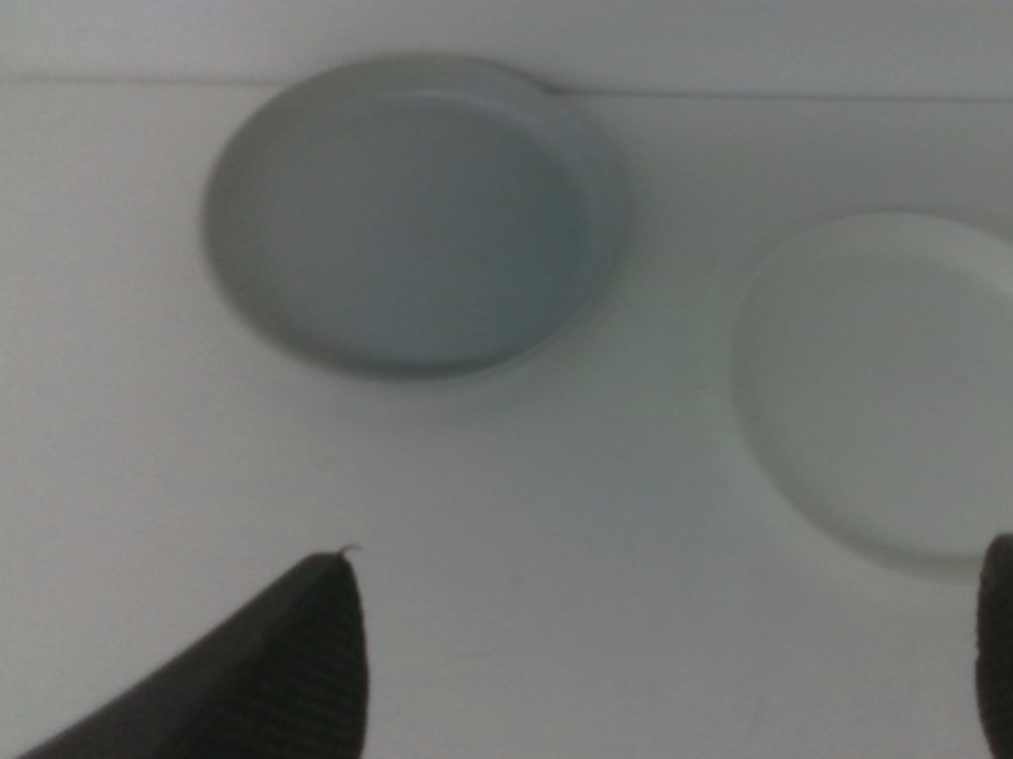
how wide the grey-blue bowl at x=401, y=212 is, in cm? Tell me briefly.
The grey-blue bowl at x=401, y=212 is approximately 19.9 centimetres in width.
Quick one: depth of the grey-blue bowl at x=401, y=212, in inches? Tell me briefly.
From where the picture was taken, the grey-blue bowl at x=401, y=212 is about 19.1 inches away.
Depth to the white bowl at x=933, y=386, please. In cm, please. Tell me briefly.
Looking through the camera, the white bowl at x=933, y=386 is about 46.7 centimetres away.
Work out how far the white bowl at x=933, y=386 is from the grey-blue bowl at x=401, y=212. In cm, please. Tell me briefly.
From the white bowl at x=933, y=386 to the grey-blue bowl at x=401, y=212 it is 26.5 centimetres.
